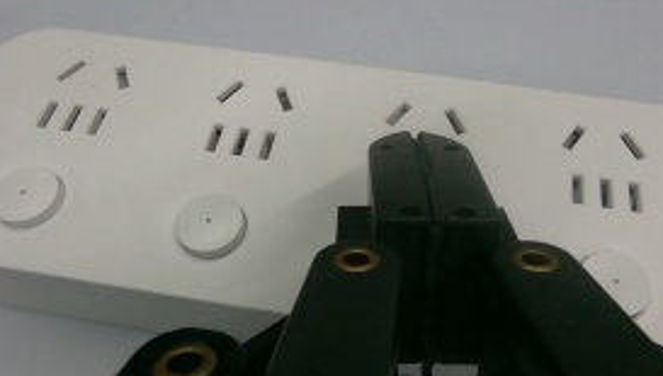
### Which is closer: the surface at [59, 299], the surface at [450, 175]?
surface at [450, 175]

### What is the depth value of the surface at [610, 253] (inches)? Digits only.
4.1

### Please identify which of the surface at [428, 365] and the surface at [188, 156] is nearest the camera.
surface at [428, 365]

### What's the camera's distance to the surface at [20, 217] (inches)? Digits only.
4.6

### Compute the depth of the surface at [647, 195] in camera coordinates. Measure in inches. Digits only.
4.4

